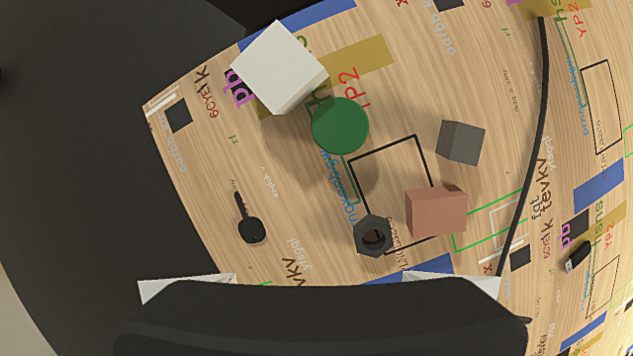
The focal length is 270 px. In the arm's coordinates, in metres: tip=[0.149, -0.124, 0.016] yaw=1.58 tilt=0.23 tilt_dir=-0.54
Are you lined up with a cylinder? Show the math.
Cylinder: pixel (339, 126)
Where the gripper would land: (332, 216)
Error right in the image ≈ 0.008 m
Error up in the image ≈ 0.081 m
Image right, in the arm's axes = (cos(yaw), sin(yaw)) = (cos(1.58), sin(1.58)) = (-0.009, 1.000)
Image up, in the arm's axes = (-sin(yaw), cos(yaw)) = (-1.000, -0.009)
Move = error right × image right + error up × image up = 0.008 × (-0.009, 1.000) + 0.081 × (-1.000, -0.009) = (-0.081, 0.007) m
Target = tip + move = (0.149, -0.124) + (-0.081, 0.007) = (0.068, -0.117) m
Length of the move = √((-0.081)² + 0.007²) = 0.081 m
Lined up (within 0.02 m)? 0.081 ≥ 0.02, so no
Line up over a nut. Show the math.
Nut: pixel (373, 245)
Where the gripper would land: (332, 216)
Error right in the image ≈ 0.037 m
Error up in the image ≈ -0.024 m
Image right, in the arm's axes = (cos(yaw), sin(yaw)) = (cos(1.58), sin(1.58)) = (-0.009, 1.000)
Image up, in the arm's axes = (-sin(yaw), cos(yaw)) = (-1.000, -0.009)
Move = error right × image right + error up × image up = 0.037 × (-0.009, 1.000) + (-0.024) × (-1.000, -0.009) = (0.024, 0.037) m
Target = tip + move = (0.149, -0.124) + (0.024, 0.037) = (0.173, -0.087) m
Length of the move = √(0.024² + 0.037²) = 0.044 m
Lined up already (within 0.02 m)? 0.044 ≥ 0.02, so no
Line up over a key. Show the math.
Key: pixel (249, 224)
Where the gripper would land: (332, 216)
Error right in the image ≈ -0.077 m
Error up in the image ≈ -0.010 m
Image right, in the arm's axes = (cos(yaw), sin(yaw)) = (cos(1.58), sin(1.58)) = (-0.009, 1.000)
Image up, in the arm's axes = (-sin(yaw), cos(yaw)) = (-1.000, -0.009)
Move = error right × image right + error up × image up = -0.077 × (-0.009, 1.000) + (-0.010) × (-1.000, -0.009) = (0.011, -0.077) m
Target = tip + move = (0.149, -0.124) + (0.011, -0.077) = (0.160, -0.201) m
Length of the move = √(0.011² + (-0.077)²) = 0.078 m
Lined up already (within 0.02 m)? 0.078 ≥ 0.02, so no
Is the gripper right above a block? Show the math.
Block: pixel (435, 211)
Where the gripper would land: (332, 216)
Error right in the image ≈ 0.082 m
Error up in the image ≈ 0.017 m
Image right, in the arm's axes = (cos(yaw), sin(yaw)) = (cos(1.58), sin(1.58)) = (-0.009, 1.000)
Image up, in the arm's axes = (-sin(yaw), cos(yaw)) = (-1.000, -0.009)
Move = error right × image right + error up × image up = 0.082 × (-0.009, 1.000) + 0.017 × (-1.000, -0.009) = (-0.018, 0.082) m
Target = tip + move = (0.149, -0.124) + (-0.018, 0.082) = (0.131, -0.042) m
Length of the move = √((-0.018)² + 0.082²) = 0.084 m
Lined up (within 0.02 m)? 0.084 ≥ 0.02, so no
